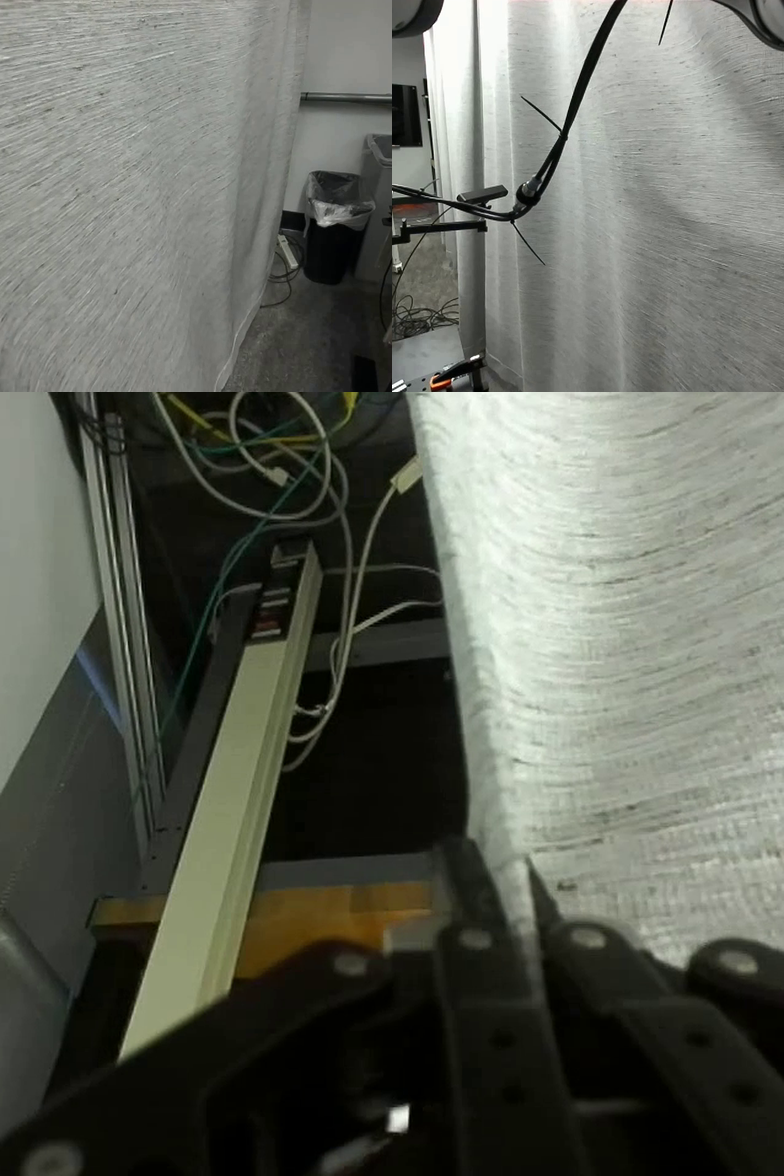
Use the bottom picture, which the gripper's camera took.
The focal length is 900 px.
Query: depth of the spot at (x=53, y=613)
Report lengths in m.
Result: 1.28 m
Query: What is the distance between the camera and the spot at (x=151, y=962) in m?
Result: 0.98 m
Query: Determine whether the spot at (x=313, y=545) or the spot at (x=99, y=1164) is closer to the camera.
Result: the spot at (x=99, y=1164)
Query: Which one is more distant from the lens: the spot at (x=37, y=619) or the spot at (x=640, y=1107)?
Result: the spot at (x=37, y=619)
